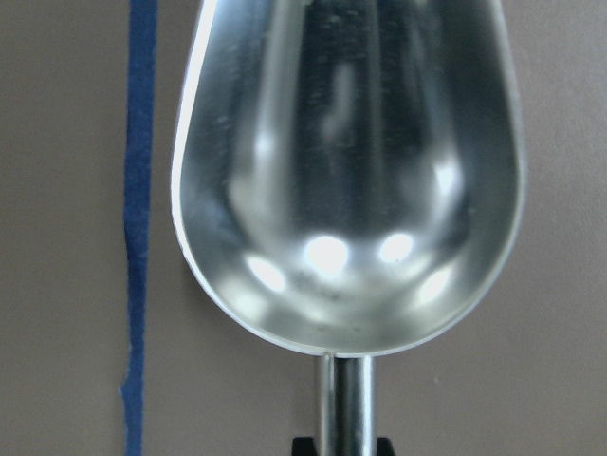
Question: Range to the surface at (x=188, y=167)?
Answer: 13.6 cm

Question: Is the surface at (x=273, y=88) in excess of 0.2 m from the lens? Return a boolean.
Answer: false

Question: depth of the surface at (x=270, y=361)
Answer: 17.6 cm

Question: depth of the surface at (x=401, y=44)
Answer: 13.8 cm

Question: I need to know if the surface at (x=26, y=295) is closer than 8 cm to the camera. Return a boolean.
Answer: false

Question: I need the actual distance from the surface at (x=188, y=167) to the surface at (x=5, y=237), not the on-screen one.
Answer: 8.7 cm

